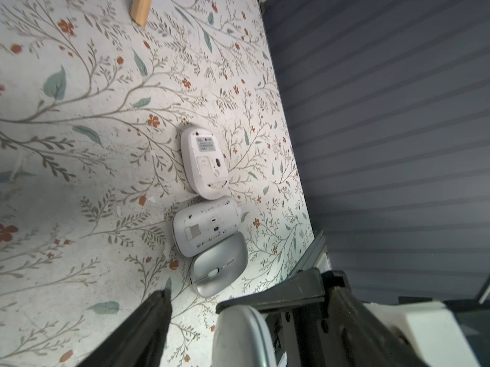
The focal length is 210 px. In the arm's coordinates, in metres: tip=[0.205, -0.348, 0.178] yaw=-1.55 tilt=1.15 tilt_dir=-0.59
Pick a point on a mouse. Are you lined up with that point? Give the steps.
Mouse: at (218, 265)
Spot straight below the gripper: (108, 285)
Offset right in the picture: about 0.120 m
Offset up in the picture: about 0.017 m
Picture right, in the arm's axes = (cos(yaw), sin(yaw)) = (cos(-1.55), sin(-1.55)) = (0.021, -1.000)
Picture up, in the arm's axes = (-sin(yaw), cos(yaw)) = (1.000, 0.021)
Move = offset right * picture right + offset up * picture up = 0.120 * (0.021, -1.000) + 0.017 * (1.000, 0.021) = (0.020, -0.120) m
New position = tip + move = (0.205, -0.348) + (0.020, -0.120) = (0.225, -0.468) m
Length of the move = sqrt(0.020^2 + (-0.120)^2) = 0.122 m
Lined up (within 0.02 m)? 0.122 >= 0.02, so no
